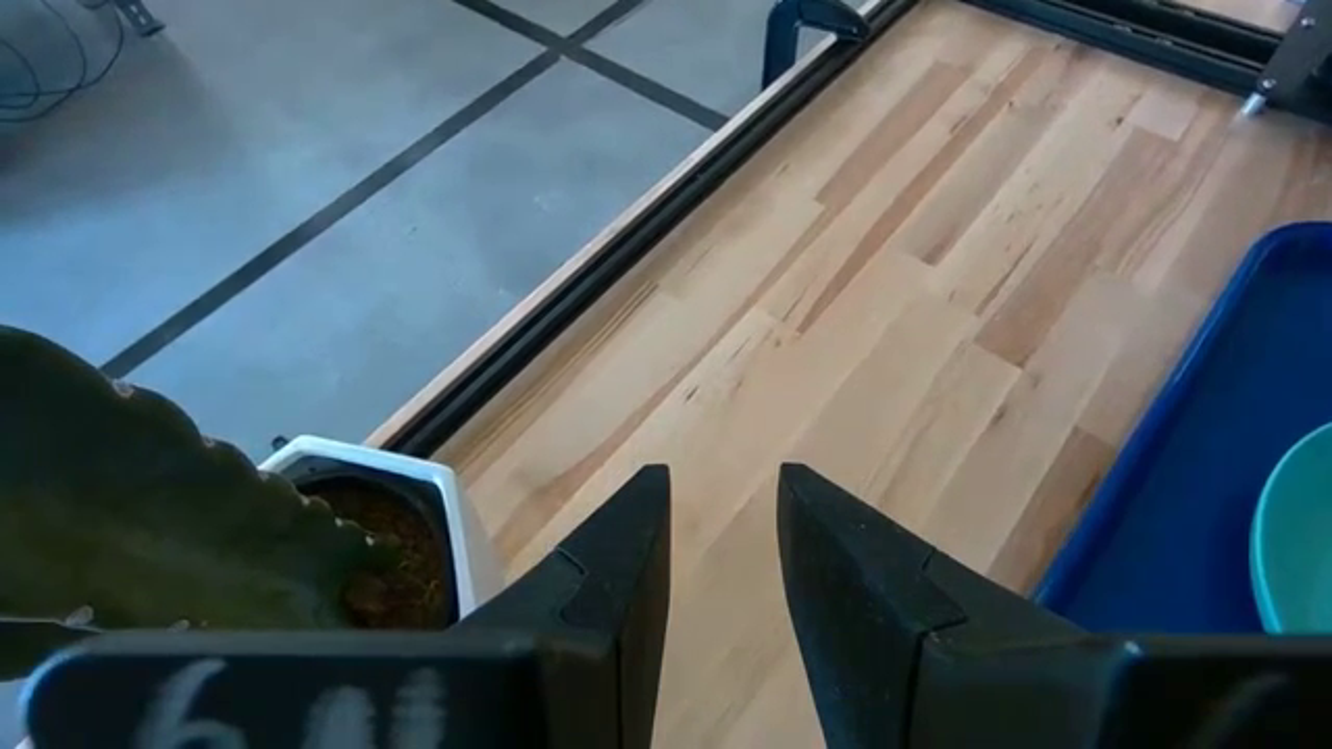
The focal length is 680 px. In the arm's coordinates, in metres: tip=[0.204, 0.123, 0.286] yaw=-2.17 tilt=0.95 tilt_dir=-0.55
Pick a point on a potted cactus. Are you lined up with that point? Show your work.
Potted cactus: at (163, 537)
Spot straight below the gripper: (731, 732)
Offset right in the image ≈ -0.148 m
Offset up in the image ≈ 0.019 m
Image right, in the arm's axes = (cos(yaw), sin(yaw)) = (cos(-2.17), sin(-2.17)) = (-0.564, -0.826)
Image up, in the arm's axes = (-sin(yaw), cos(yaw)) = (0.826, -0.564)
Move = offset right × image right + offset up × image up = -0.148 × (-0.564, -0.826) + 0.019 × (0.826, -0.564) = (0.099, 0.112) m
Goal = tip + move = (0.204, 0.123) + (0.099, 0.112) = (0.303, 0.235) m
Distance to move = √(0.099² + 0.112²) = 0.149 m
Lined up (within 0.02 m)? 0.149 ≥ 0.02, so no
